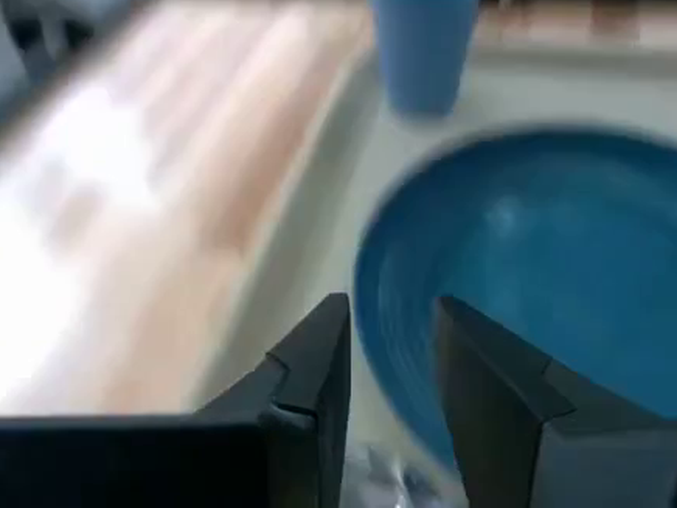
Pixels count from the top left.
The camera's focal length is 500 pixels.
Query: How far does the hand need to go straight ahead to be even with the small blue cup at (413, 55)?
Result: 0.274 m.
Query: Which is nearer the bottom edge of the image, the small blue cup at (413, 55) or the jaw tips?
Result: The jaw tips.
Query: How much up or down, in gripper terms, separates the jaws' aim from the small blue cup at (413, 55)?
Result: 0.052 m up.
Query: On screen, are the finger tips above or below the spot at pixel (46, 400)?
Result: Above.
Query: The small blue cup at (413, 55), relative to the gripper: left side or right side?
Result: Right.
